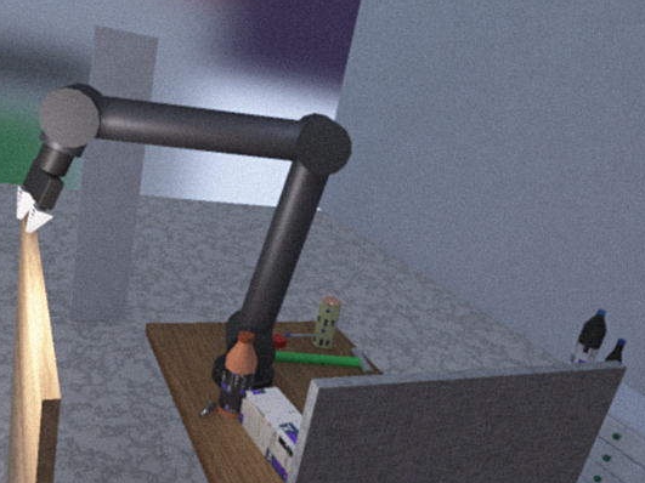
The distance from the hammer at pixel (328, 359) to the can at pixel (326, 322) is 0.11 m.
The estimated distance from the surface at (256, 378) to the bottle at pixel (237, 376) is 0.14 m.
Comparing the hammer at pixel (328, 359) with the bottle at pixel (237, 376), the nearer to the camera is the bottle.
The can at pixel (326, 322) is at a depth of 1.53 m.
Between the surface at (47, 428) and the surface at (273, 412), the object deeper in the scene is the surface at (273, 412).
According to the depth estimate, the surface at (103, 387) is 2.57 m from the camera.
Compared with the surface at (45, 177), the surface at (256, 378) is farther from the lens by 0.20 m.
